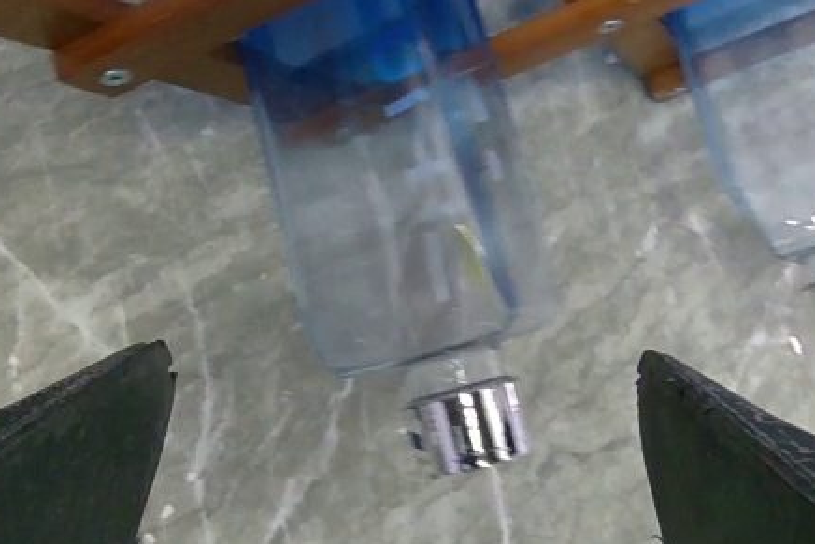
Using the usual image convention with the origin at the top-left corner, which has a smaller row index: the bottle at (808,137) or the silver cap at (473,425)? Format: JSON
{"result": "the bottle"}
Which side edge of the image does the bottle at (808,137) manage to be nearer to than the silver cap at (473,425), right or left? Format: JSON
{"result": "right"}
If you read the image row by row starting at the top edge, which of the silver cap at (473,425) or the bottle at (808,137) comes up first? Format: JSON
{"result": "the bottle"}
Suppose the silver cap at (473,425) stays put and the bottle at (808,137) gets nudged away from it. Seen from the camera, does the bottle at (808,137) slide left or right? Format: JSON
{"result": "right"}
